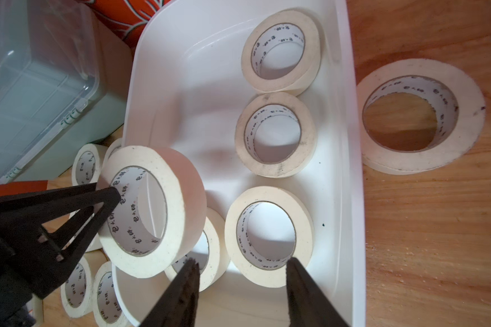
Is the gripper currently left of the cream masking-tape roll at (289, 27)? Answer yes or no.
yes
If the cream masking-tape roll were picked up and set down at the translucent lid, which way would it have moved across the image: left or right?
left
